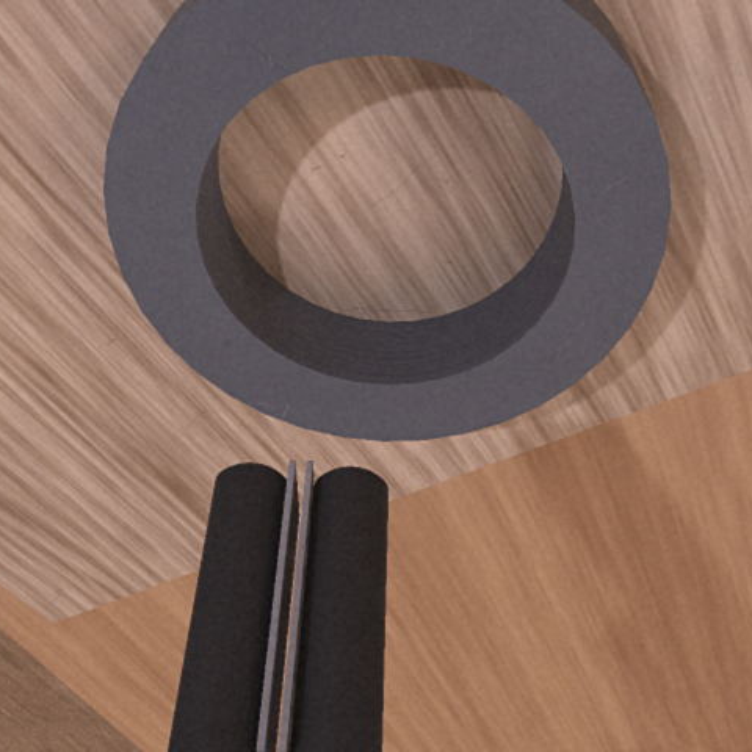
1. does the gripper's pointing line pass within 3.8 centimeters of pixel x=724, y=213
No
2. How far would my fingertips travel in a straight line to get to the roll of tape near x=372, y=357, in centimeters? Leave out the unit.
8.5
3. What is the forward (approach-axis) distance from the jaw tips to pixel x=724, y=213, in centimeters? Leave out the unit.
8.7
